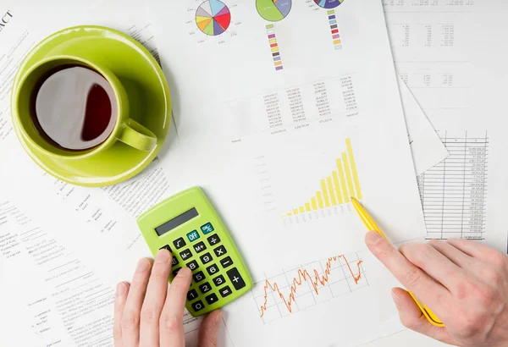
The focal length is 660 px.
Operator: Which is the bigger of the two objects in reality, the green coffee cup or the yellow pen?
Robot: yellow pen
Operator: How long is the green calculator in reality, in centimeters?
Robot: 11.3
Operator: How much is the width of the green saucer, in centimeters?
Robot: 14.2
Operator: Estimate the green coffee cup's real width, not how big it looks in the image. In centimeters, please.
Robot: 8.4
Operator: Find the true width of the green calculator. In centimeters, please.
Robot: 6.3
